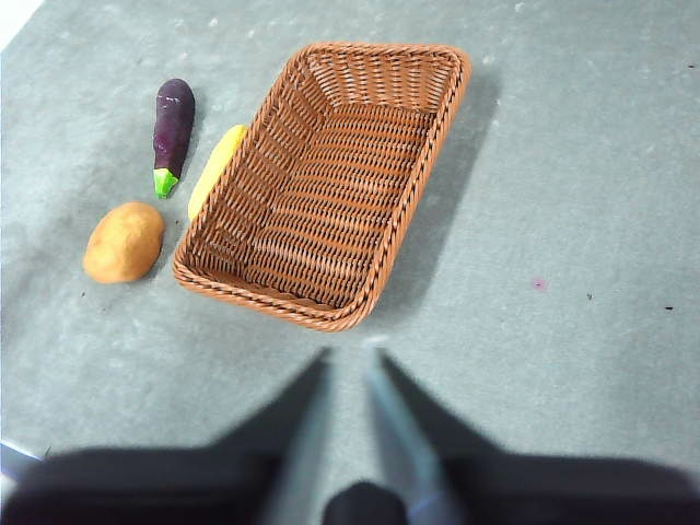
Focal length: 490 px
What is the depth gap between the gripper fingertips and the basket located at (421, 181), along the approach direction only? 28 cm
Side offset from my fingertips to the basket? right 5 cm
